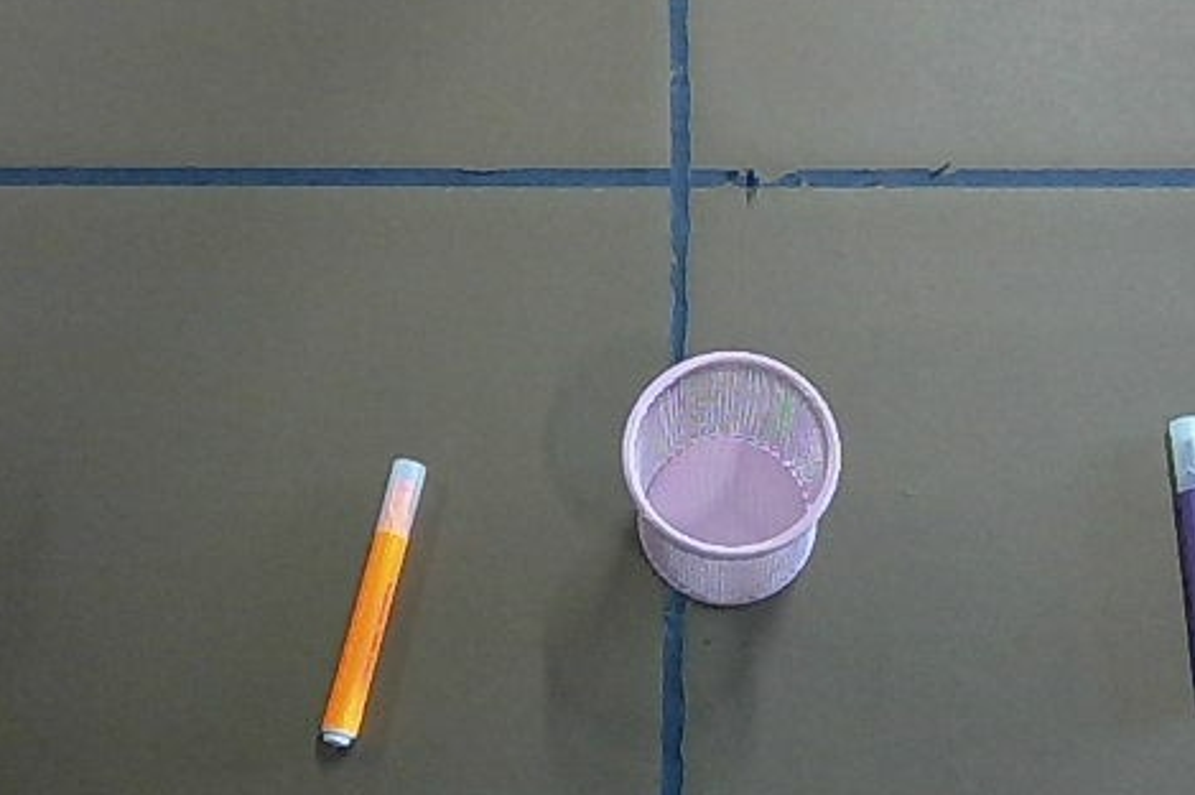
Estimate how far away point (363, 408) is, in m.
0.860
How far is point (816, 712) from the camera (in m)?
0.803
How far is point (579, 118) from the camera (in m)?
0.910
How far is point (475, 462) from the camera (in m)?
0.848
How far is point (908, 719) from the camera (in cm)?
80.1
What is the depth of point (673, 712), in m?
0.803
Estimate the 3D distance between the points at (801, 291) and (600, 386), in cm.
11.1
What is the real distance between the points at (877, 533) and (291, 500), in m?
0.275
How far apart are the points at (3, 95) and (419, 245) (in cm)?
22.9
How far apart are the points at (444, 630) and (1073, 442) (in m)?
0.310
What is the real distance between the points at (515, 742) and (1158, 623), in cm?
29.8
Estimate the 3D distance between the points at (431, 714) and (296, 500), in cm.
12.2
